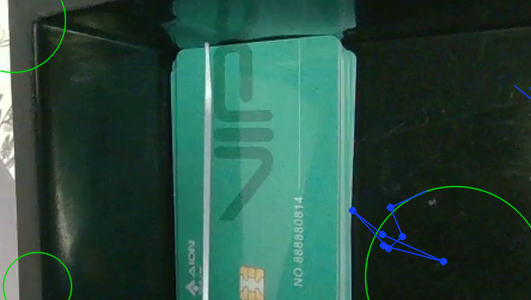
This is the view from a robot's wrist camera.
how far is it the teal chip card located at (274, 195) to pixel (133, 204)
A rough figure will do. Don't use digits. four centimetres
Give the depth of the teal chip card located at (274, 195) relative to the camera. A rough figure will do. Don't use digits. sixteen centimetres
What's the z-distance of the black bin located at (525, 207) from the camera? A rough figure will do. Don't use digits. fifteen centimetres
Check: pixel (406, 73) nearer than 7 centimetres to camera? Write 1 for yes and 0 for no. 0
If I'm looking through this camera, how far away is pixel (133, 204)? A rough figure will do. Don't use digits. fifteen centimetres
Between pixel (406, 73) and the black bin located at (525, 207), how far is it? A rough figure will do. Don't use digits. five centimetres
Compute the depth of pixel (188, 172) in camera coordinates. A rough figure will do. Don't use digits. seventeen centimetres
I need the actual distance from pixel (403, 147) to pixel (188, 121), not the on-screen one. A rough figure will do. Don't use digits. seven centimetres
